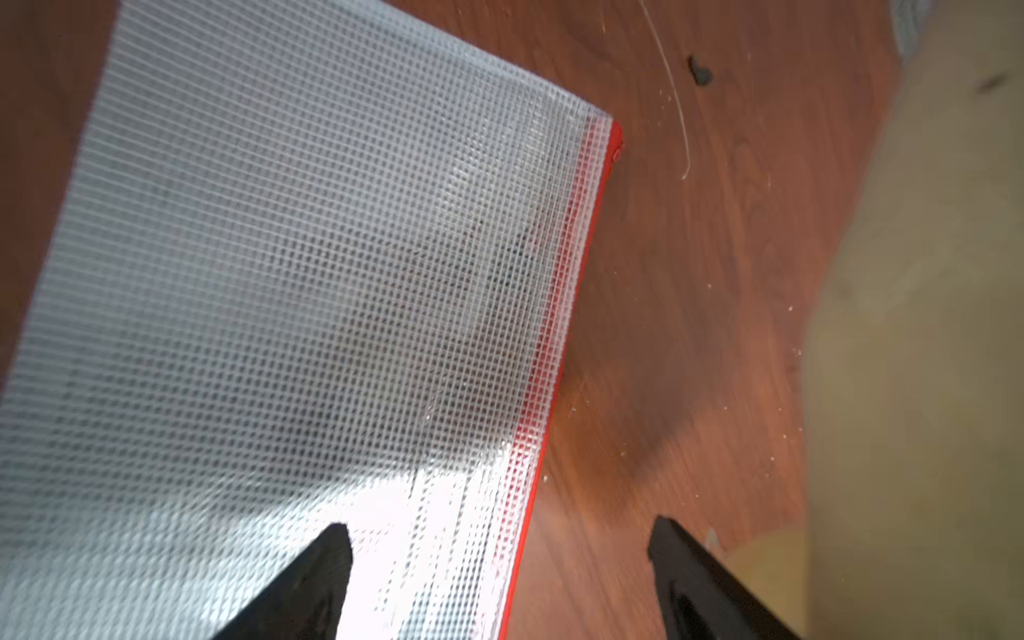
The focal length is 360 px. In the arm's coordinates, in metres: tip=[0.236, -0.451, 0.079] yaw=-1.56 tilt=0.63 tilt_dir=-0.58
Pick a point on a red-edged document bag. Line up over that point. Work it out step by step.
Red-edged document bag: pixel (277, 277)
Spot straight below the gripper: (454, 459)
Offset right in the picture ≈ -0.064 m
Offset up in the picture ≈ 0.067 m
Picture right, in the arm's axes = (cos(yaw), sin(yaw)) = (cos(-1.56), sin(-1.56)) = (0.011, -1.000)
Picture up, in the arm's axes = (-sin(yaw), cos(yaw)) = (1.000, 0.011)
Move = offset right × picture right + offset up × picture up = -0.064 × (0.011, -1.000) + 0.067 × (1.000, 0.011) = (0.066, 0.065) m
New position = tip + move = (0.236, -0.451) + (0.066, 0.065) = (0.302, -0.386) m
Distance to move = √(0.066² + 0.065²) = 0.093 m
Already lined up (within 0.02 m)? 0.093 ≥ 0.02, so no
